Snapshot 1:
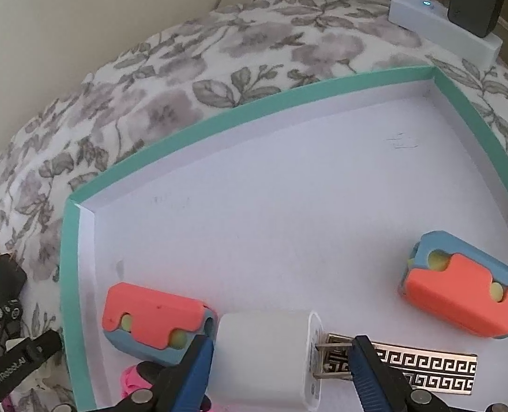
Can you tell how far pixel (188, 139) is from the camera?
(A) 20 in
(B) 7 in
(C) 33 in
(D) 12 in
B
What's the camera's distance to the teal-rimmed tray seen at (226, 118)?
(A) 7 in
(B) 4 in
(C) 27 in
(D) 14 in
A
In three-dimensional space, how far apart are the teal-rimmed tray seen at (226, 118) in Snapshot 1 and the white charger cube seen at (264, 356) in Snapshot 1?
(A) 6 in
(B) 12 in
A
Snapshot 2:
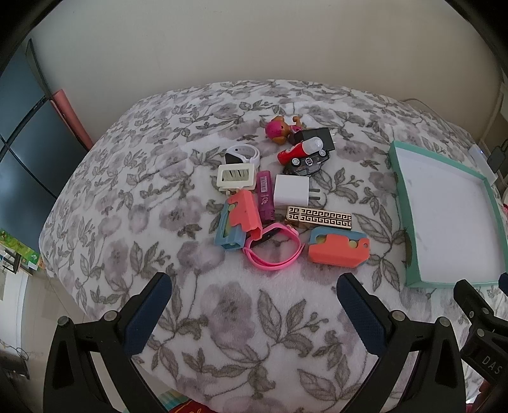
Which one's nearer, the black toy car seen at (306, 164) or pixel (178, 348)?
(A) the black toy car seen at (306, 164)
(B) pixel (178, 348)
B
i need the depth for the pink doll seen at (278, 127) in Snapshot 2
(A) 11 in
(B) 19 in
A
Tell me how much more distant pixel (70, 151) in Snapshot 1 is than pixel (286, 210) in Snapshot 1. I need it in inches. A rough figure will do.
4 in
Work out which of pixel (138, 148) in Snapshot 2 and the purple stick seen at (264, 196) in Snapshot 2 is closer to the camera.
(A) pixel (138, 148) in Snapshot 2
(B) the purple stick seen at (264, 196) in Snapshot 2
B
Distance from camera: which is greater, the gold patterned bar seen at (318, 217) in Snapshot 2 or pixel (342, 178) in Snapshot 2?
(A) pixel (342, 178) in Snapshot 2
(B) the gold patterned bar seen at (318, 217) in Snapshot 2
A
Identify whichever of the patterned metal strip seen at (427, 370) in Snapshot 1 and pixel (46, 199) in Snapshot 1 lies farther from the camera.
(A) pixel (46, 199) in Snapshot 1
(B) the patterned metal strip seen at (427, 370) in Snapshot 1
A
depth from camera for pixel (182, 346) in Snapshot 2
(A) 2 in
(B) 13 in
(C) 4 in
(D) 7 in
D
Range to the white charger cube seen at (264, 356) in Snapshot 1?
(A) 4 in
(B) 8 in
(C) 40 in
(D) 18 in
A
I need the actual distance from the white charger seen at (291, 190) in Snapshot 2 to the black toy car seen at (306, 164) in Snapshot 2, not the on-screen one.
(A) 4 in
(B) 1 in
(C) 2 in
C
